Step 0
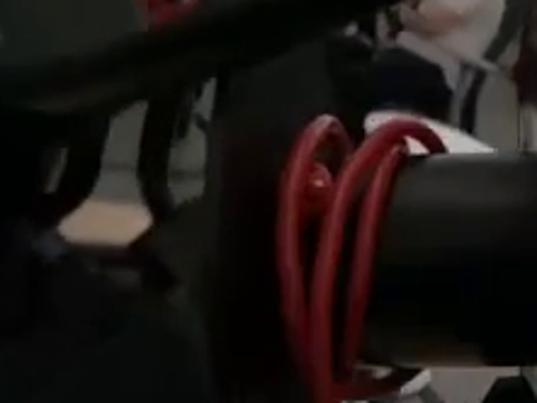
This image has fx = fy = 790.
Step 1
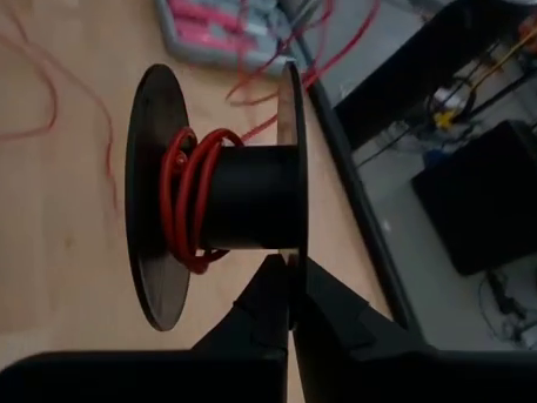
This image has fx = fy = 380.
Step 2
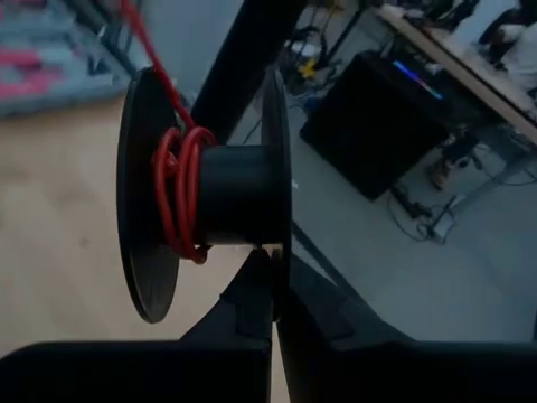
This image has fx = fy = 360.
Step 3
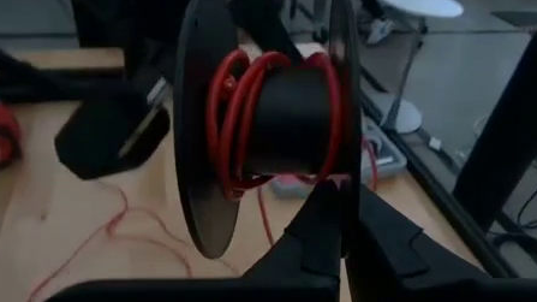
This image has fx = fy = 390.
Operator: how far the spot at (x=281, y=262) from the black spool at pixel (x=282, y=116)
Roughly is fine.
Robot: Around 6 centimeters.
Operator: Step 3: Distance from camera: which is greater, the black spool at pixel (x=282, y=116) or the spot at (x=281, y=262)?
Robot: The black spool at pixel (x=282, y=116).
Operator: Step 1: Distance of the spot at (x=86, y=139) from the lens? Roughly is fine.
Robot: Around 32 centimeters.
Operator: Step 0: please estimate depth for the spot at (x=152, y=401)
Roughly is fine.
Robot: Around 18 centimeters.
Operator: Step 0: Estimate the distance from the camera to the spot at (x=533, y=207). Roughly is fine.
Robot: Around 10 centimeters.
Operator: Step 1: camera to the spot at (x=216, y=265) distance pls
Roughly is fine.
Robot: Around 34 centimeters.
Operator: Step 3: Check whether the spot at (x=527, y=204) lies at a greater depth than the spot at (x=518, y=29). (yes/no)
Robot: No.
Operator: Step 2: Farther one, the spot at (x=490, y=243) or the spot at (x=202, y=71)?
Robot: The spot at (x=490, y=243).
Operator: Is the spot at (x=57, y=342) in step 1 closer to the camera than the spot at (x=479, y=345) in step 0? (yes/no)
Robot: No.
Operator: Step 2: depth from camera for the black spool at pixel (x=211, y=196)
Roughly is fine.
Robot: Around 11 centimeters.
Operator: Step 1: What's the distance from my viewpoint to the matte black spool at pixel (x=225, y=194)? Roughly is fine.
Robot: Around 11 centimeters.
